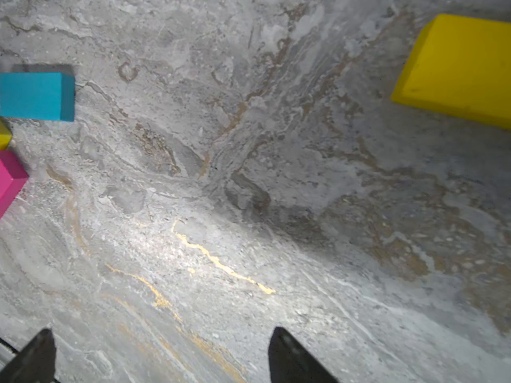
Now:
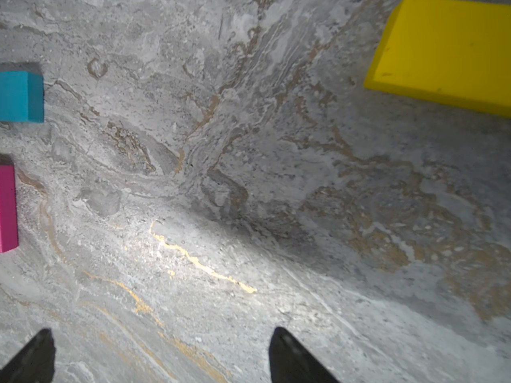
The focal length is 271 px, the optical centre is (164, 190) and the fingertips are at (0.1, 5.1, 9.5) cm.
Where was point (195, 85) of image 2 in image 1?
[223, 92]
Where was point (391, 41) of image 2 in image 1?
[421, 57]
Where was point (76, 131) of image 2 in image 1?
[105, 131]
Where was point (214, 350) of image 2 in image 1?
[230, 346]
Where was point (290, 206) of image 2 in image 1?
[312, 212]
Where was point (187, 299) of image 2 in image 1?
[205, 296]
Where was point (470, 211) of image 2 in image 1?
[493, 225]
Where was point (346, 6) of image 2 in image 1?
[377, 21]
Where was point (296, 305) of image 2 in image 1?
[313, 308]
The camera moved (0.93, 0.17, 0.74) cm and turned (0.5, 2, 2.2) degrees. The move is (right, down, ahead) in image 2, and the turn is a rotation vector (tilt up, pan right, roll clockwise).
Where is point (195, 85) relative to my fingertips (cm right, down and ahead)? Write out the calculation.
Same point in image 1: (223, 92)
Lens distortion: small
Without the rotation = (223, 92) rotated by (-0.5, -2, -2.2) degrees = (209, 93)
Parallax in x = 209 - 195 = 14 px
Pixels from centre = 209 - 164 = 45 px
Depth = (focal length * move right - pixels from centre * move ahead) / parallax = (271 * 0.93 - 45 * 0.74) / 14 = (252.03 - 33.3) / 14 = 218.73 / 14 = 15.6 cm
Right of the camera: about 1.8 cm
Down from the camera: about -5.7 cm
Offset = (right, down, depth) - fingertips = (1.8, -5.7, 15.6) - (0.1, 5.1, 9.5) = (1.7, -10.8, 6.1) cm
Would closing now pinch that exact spot? no
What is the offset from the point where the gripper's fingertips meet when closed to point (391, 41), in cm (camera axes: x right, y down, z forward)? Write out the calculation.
Same point in image 1: (421, 57)
Lens distortion: small, but non-square pixels can throw off triangulation
Estimated depth: about 10.7 cm
Right of the camera: about 9.0 cm
Down from the camera: about -5.5 cm
Offset = (right, down, depth) - fingertips = (9.0, -5.5, 10.7) - (0.1, 5.1, 9.5) = (8.9, -10.6, 1.2) cm
Would closing now pinch that exact spot? no
